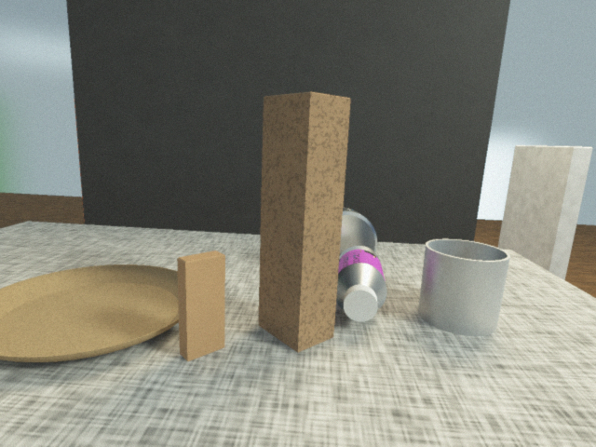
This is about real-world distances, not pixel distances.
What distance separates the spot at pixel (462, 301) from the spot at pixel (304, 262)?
~15.5 cm
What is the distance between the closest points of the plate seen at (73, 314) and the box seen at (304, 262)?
~5.7 cm
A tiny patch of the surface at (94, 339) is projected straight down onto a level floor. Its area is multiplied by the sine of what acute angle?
~90 degrees
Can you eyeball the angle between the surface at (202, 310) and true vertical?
~0 degrees
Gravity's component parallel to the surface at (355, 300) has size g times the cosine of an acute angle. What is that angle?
~0 degrees
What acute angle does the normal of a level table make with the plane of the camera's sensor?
~13 degrees
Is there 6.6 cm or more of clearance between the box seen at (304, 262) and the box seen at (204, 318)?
nope
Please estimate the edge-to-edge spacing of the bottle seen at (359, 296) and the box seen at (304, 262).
~1.5 cm
